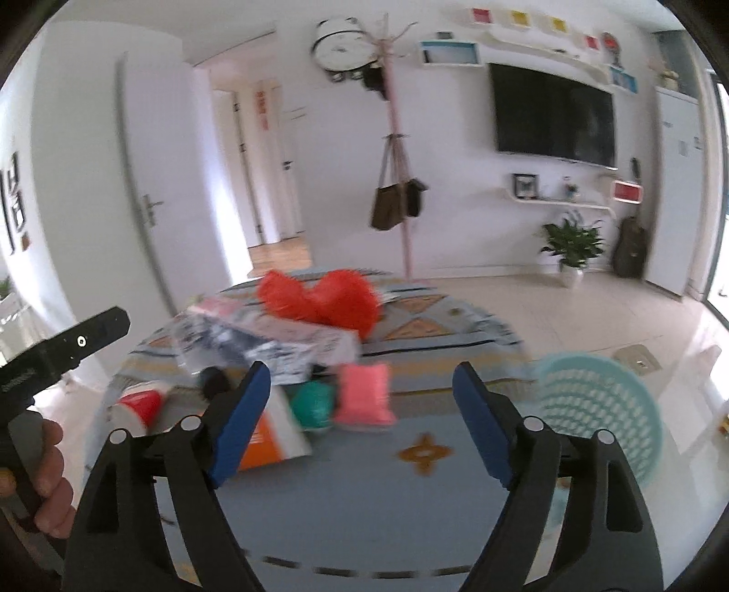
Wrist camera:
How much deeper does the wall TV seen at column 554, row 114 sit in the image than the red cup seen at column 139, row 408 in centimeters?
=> 98.6 centimetres more distance.
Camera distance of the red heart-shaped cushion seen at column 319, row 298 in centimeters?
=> It's roughly 29.2 centimetres from the lens.
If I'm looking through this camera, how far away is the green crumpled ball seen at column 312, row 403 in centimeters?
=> The depth is 22.8 centimetres.
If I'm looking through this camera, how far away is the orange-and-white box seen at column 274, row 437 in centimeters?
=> It's roughly 19.0 centimetres from the lens.
